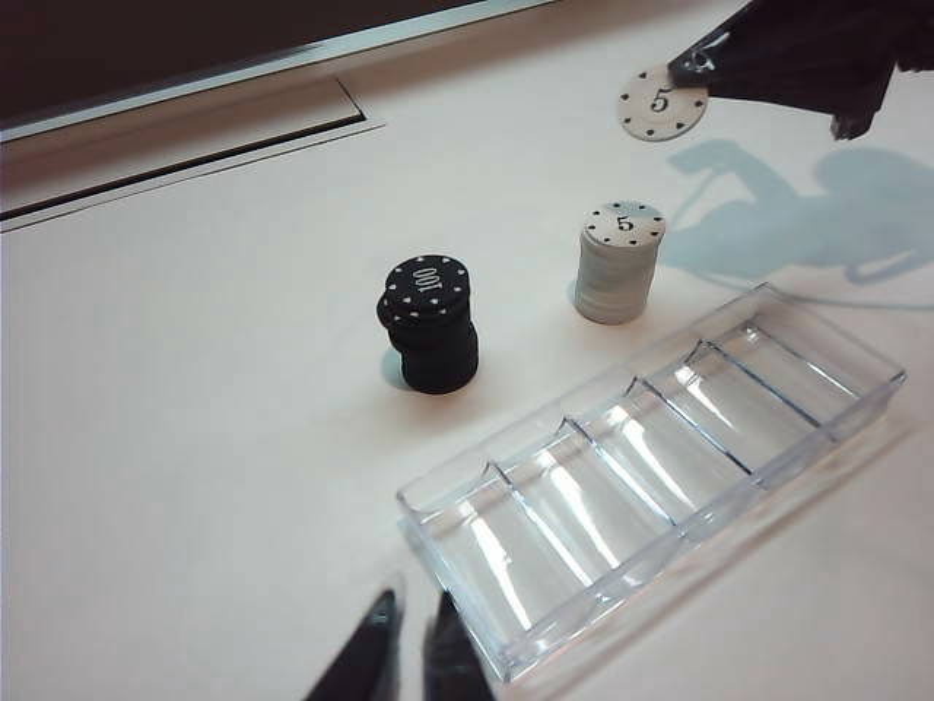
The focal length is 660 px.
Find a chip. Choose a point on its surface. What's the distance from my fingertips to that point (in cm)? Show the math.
Where the fingertips would meet: at (414, 618), depth ≈ 9.5 cm
Chip: at (661, 104), depth ≈ 28.5 cm
Forward = object depth - fingertip depth = 28.5 - 9.5 = 19.0 cm
Right of the fingertips ≈ 8.7 cm
Down from the fingertips ≈ -14.4 cm
Distance = √(forward² + right² + down²) = √(19.0² + 8.7² + (-14.4)²) = 25.4 cm
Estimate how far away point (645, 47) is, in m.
0.59
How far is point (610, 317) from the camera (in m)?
0.34
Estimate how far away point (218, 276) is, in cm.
40.0
